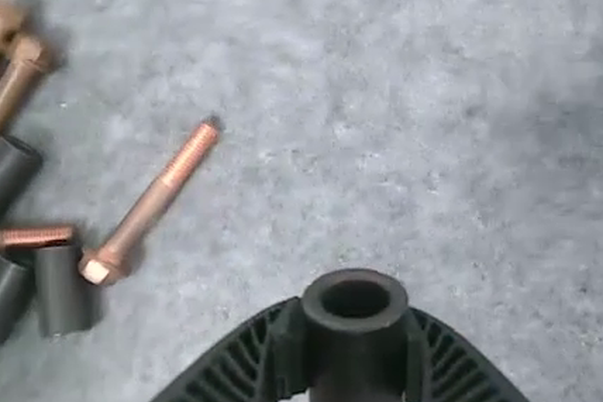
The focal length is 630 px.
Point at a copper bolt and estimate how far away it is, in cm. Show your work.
Location: (106, 265)
Endpoints: (89, 282), (217, 140)
Size in the image = sqrt((217 - 89)^2 + (282 - 140)^2) = 191 px
Physical size: about 7.3 cm
Depth = focal length * physical size / size in the image = 630 * 7.3 / 191 = 24.1 cm
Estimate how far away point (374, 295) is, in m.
0.130
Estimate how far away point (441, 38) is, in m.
0.252
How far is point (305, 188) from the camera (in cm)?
25.4
